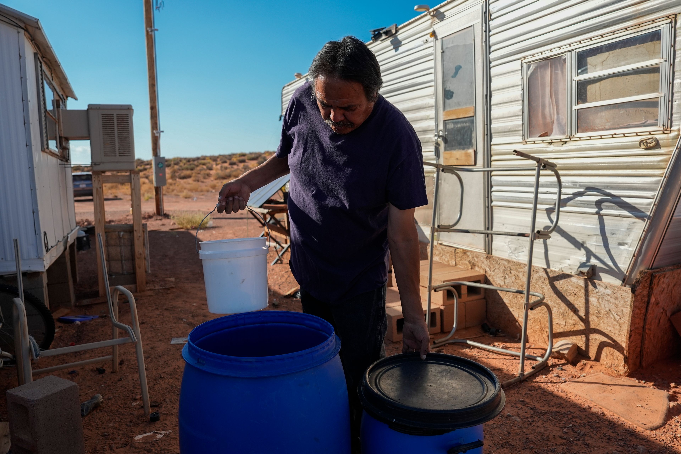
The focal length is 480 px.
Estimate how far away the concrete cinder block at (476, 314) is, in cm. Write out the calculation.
Opposite edges: (475, 300), (475, 325)
Physical span ≈ 28.4 cm
Span in the image = 325 - 300 = 25 px
Distance from the camera = focal length × physical span / span in the image = 480 × 28.4 / 25 = 545.3 cm
